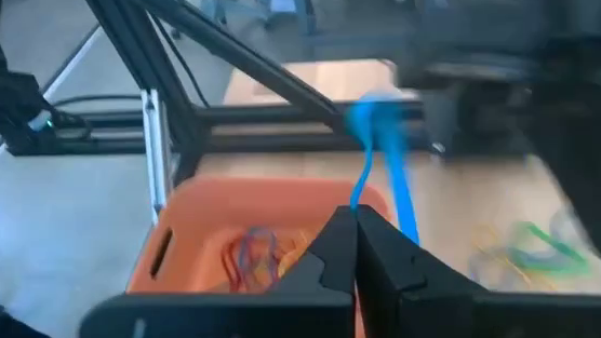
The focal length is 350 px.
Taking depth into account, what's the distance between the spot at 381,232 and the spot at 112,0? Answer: 33.4 cm
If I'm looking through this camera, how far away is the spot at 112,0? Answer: 31.2 cm
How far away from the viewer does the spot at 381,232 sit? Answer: 8.5 cm
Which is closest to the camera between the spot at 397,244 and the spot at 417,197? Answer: the spot at 397,244
